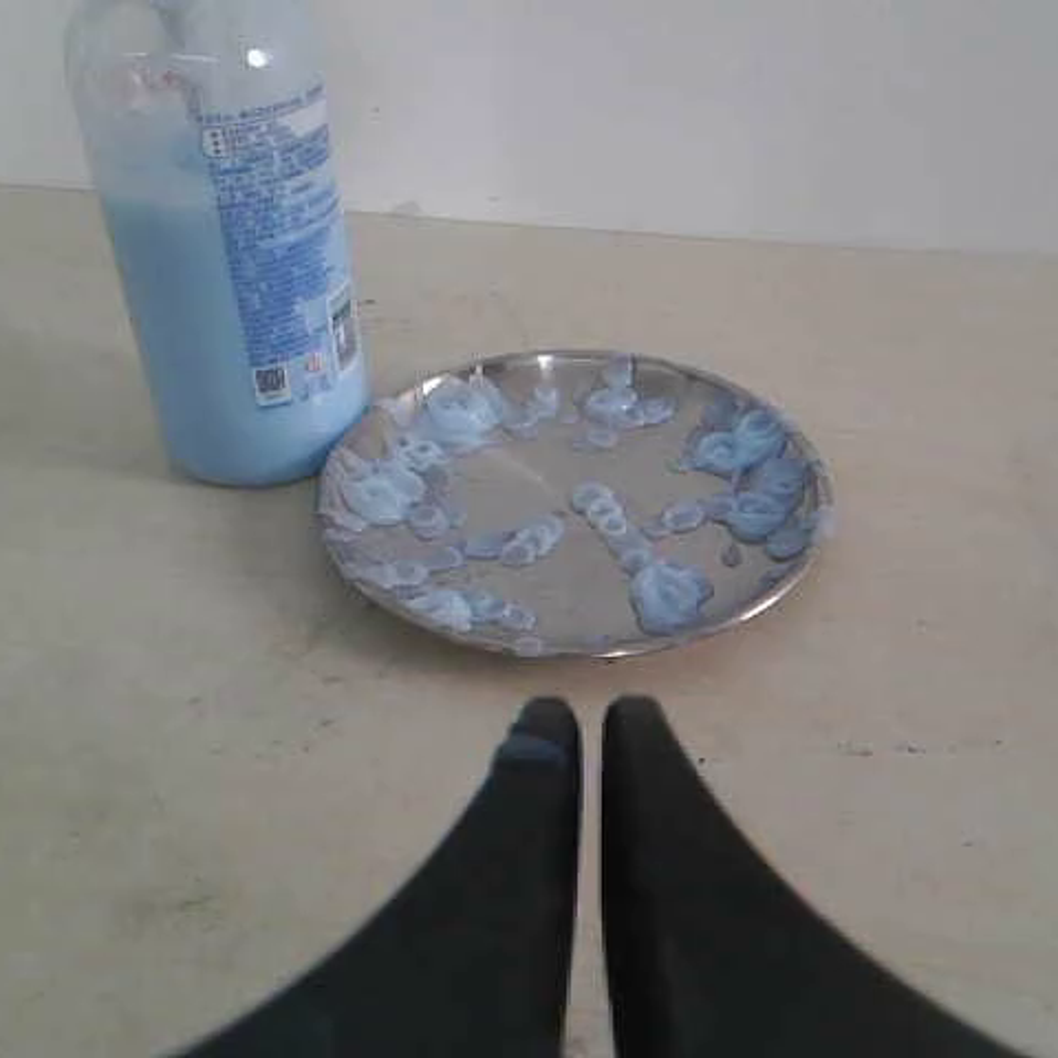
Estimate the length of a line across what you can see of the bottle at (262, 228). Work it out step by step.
True size ~ 8.4 cm
Edge pixels: (114, 252), (344, 216)
Size in the image = sqrt((344 - 114)**2 + (252 - 216)**2) = 233 px
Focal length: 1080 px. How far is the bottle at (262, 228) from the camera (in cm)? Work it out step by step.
Distance = focal length * true size / size in the image = 1080 * 8.4 / 233 = 38.9 cm
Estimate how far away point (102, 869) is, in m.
0.302
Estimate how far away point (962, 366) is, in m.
0.543
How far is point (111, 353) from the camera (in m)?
0.544
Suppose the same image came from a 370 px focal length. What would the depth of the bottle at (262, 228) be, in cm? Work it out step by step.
Distance = focal length * true size / size in the image = 370 * 8.4 / 233 = 13.3 cm
